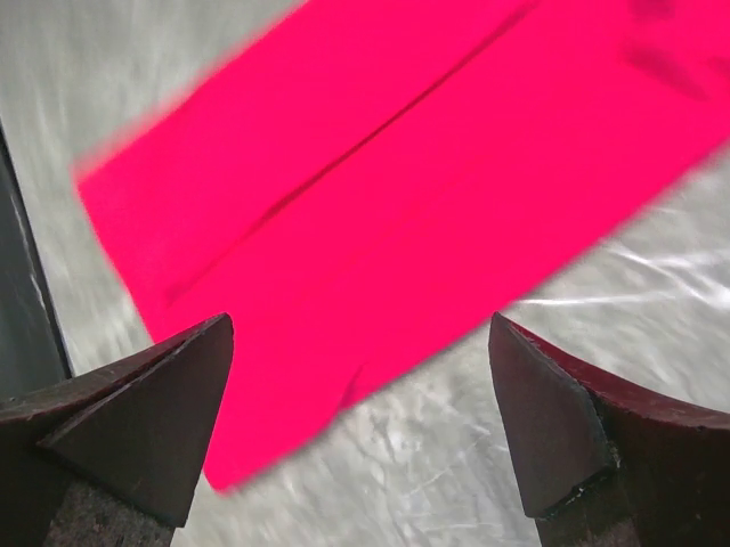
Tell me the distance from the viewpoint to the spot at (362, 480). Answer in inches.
11.5 in
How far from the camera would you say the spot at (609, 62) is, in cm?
28.7 cm
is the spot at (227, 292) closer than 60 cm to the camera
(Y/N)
Y
